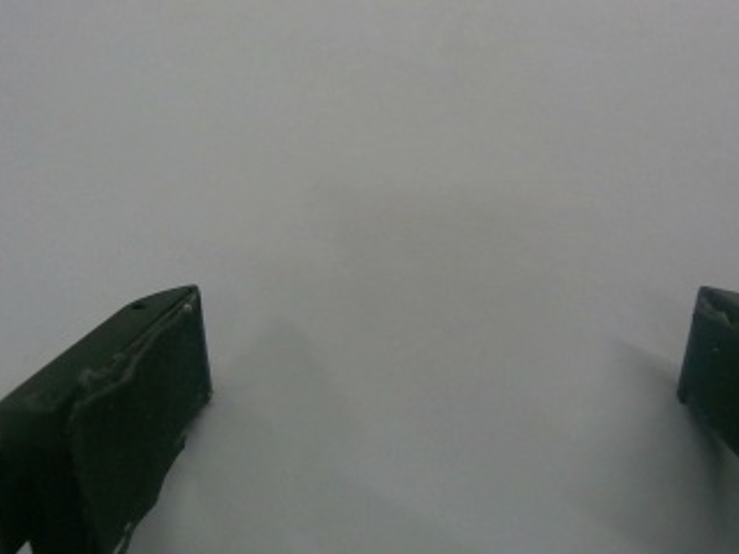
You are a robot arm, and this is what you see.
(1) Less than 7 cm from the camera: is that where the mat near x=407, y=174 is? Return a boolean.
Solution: False
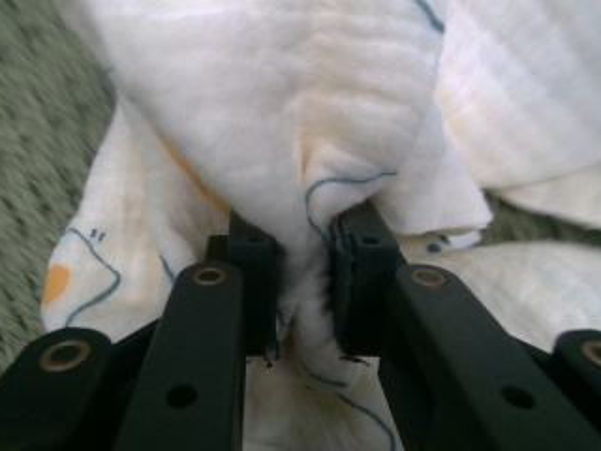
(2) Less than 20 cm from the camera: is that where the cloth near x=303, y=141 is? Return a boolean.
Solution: True
